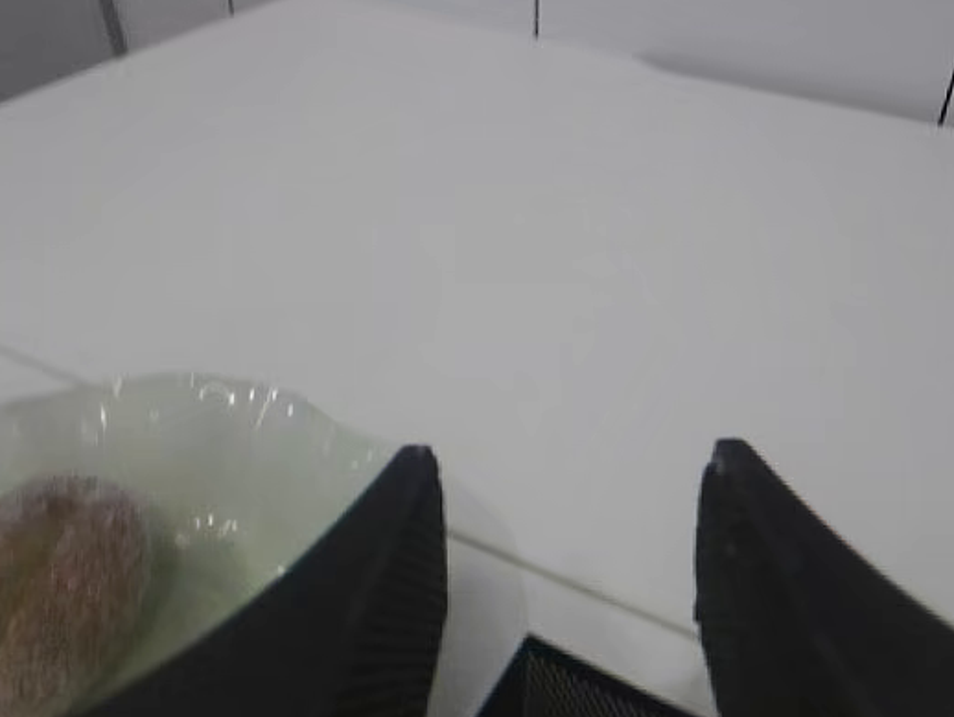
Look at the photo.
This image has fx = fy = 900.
<question>Gripper needs to face the bread @ (58,579). What's the shift across and up/down? Answer in a sentence.</question>
<answer>Depth aside, aligning with the bread @ (58,579) needs a move of 16.6 cm to the left and 14.1 cm down.</answer>
<question>How far ahead along the tool axis is the pen holder @ (592,710) from the TCP? Answer in a sentence.</question>
<answer>The axial distance from the jaws to the pen holder @ (592,710) is 7.0 cm.</answer>
<question>What is the projected distance from the fingertips to the bread @ (58,579) along the approach direction? Answer in a sentence.</question>
<answer>Along where the gripper points, the separation between its tips and the bread @ (58,579) is 13.7 cm.</answer>
<question>Give the two-axis move, ignoring depth, that centers the gripper on the pen holder @ (592,710). Answer in a sentence.</question>
<answer>You point straight at the pen holder @ (592,710) after moving 0.7 cm to the right and 12.8 cm down.</answer>
